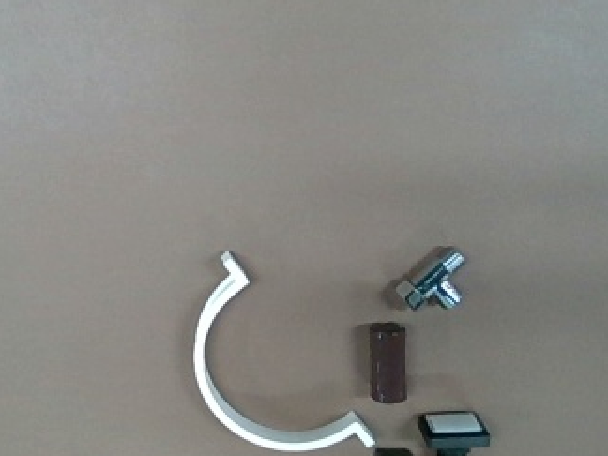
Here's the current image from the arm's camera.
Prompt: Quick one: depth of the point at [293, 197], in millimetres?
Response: 600 mm.

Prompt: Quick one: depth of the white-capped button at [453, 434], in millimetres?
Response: 621 mm.

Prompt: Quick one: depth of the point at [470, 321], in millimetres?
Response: 634 mm.

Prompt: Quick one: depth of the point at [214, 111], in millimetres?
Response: 581 mm.

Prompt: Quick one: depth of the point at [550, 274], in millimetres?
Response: 635 mm.

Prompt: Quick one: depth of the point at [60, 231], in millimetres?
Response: 583 mm.

